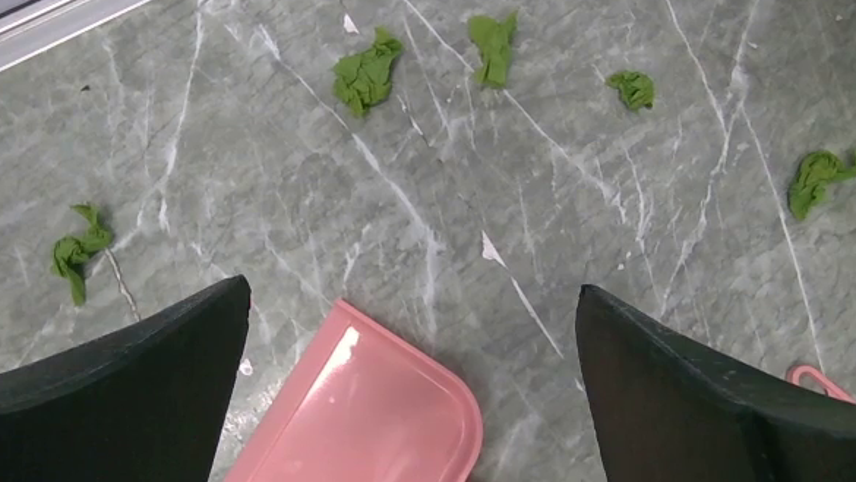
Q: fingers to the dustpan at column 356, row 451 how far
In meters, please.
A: About 0.246 m from the dustpan at column 356, row 451.
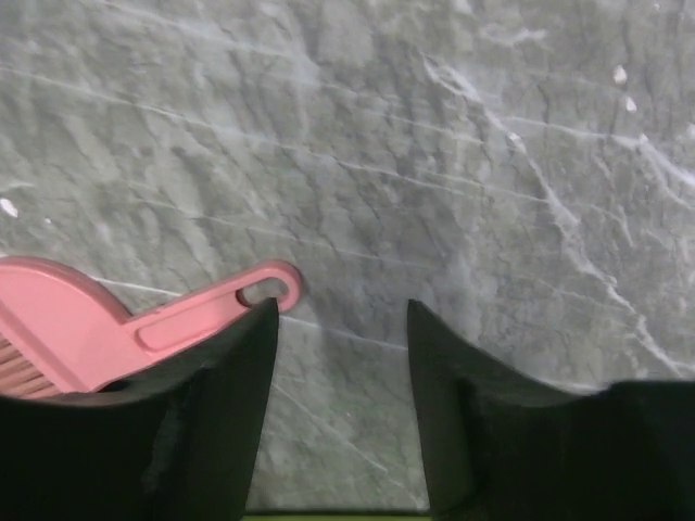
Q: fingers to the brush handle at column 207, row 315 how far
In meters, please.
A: About 0.066 m from the brush handle at column 207, row 315.
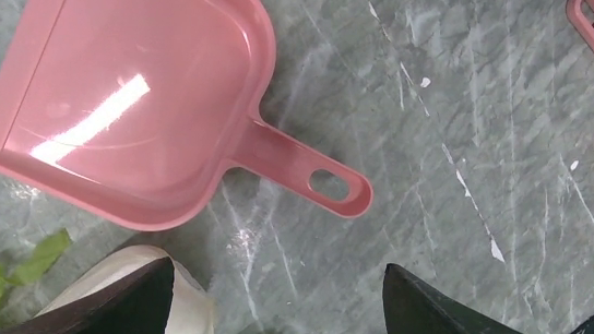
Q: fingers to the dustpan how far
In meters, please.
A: About 0.151 m from the dustpan.
